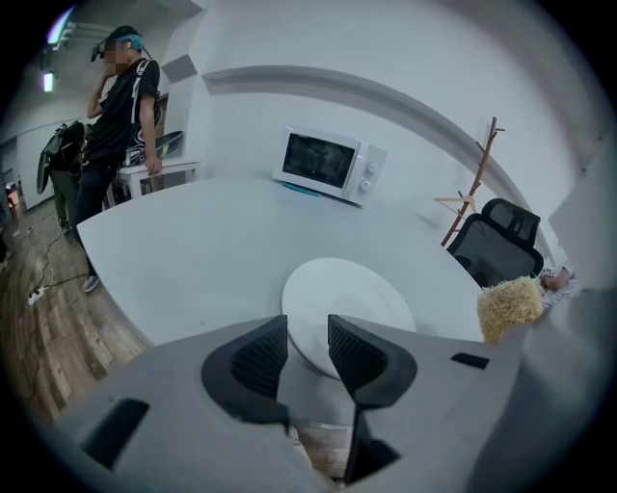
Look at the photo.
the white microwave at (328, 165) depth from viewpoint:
532 millimetres.
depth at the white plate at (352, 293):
164 millimetres.
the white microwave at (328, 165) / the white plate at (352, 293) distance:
529 millimetres.
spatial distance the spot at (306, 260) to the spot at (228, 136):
1322 millimetres.
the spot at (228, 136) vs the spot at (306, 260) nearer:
The spot at (306, 260).
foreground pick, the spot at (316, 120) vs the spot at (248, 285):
The spot at (248, 285).
